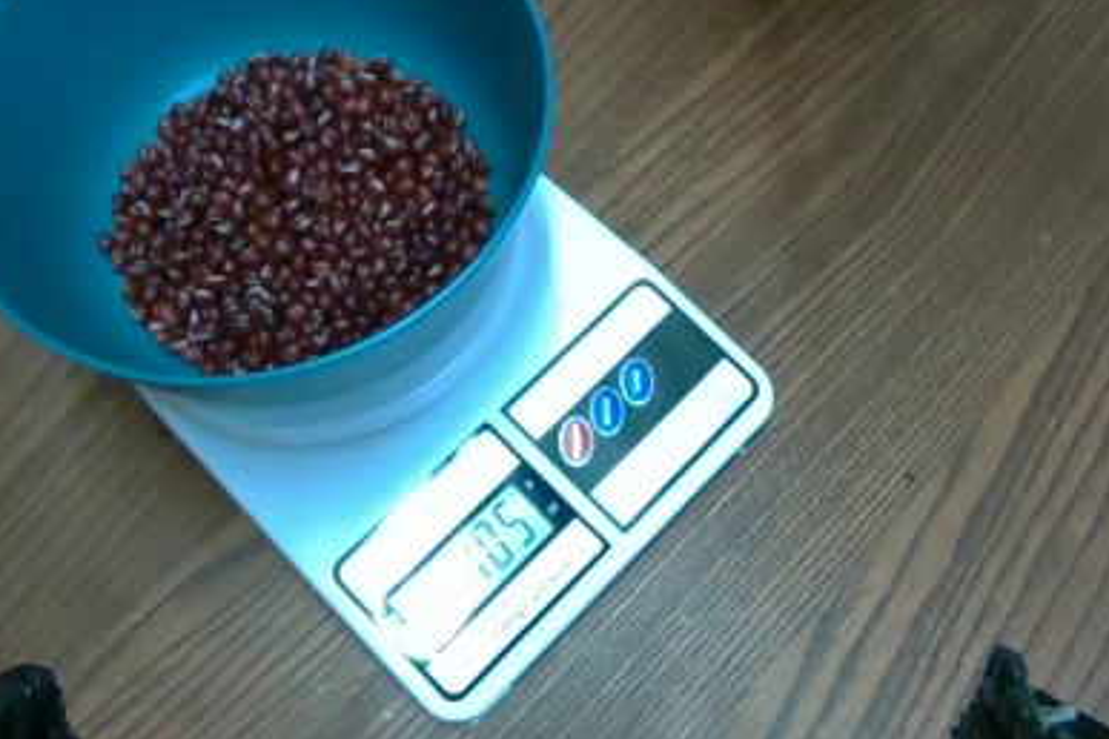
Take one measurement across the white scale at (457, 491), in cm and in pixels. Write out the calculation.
True size ≈ 15.0 cm
Opposite edges: (299, 567), (623, 243)
Apparent size = √((623 − 299)² + (567 − 243)²) = 458 px
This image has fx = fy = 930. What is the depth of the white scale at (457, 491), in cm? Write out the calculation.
Depth = focal length × true size / apparent size = 930 × 15.0 / 458 = 30.5 cm
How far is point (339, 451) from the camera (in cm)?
29.6
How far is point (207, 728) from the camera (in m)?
0.29
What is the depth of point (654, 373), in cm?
30.6
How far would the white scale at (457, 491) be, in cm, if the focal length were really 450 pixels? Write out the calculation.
Depth = focal length × true size / apparent size = 450 × 15.0 / 458 = 14.7 cm
